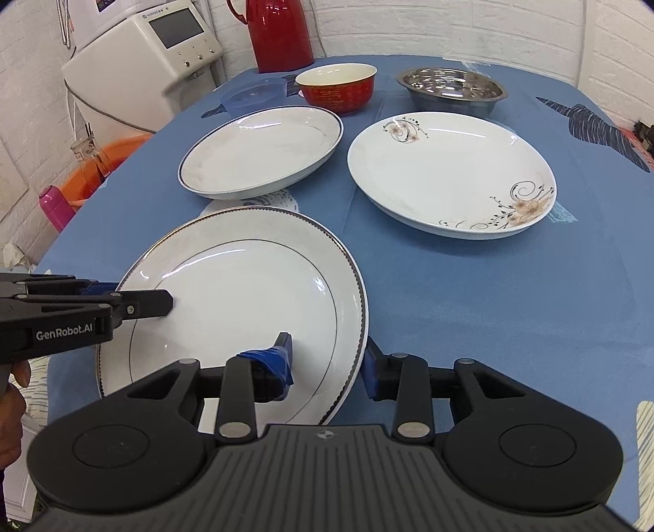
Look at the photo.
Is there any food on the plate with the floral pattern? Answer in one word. No
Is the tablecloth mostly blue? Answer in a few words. Yes, mostly blue
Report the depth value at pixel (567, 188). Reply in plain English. Maybe 23 centimetres.
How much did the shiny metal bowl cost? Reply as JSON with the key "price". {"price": "can't tell from the photo"}
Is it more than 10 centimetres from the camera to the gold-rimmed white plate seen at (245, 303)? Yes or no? yes
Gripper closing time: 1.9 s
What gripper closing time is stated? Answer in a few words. 1.9 s
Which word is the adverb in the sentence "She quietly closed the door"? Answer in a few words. The word "quietly"
